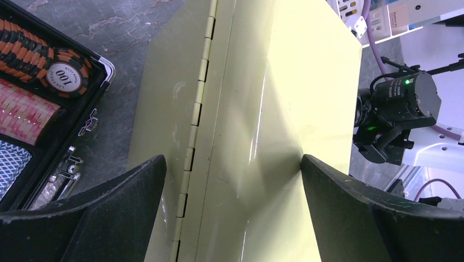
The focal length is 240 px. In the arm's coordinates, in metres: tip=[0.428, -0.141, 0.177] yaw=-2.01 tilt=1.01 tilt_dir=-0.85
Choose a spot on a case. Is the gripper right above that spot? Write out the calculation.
Case: pixel (50, 150)
Spot straight below the gripper: (232, 161)
Offset right in the picture ≈ -0.105 m
Offset up in the picture ≈ 0.004 m
Picture right, in the arm's axes = (cos(yaw), sin(yaw)) = (cos(-2.01), sin(-2.01)) = (-0.425, -0.905)
Picture up, in the arm's axes = (-sin(yaw), cos(yaw)) = (0.905, -0.425)
Move = offset right × picture right + offset up × picture up = -0.105 × (-0.425, -0.905) + 0.004 × (0.905, -0.425) = (0.048, 0.093) m
New position = tip + move = (0.428, -0.141) + (0.048, 0.093) = (0.476, -0.048) m
Length of the move = √(0.048² + 0.093²) = 0.105 m
Lined up (within 0.02 m)? 0.105 ≥ 0.02, so no
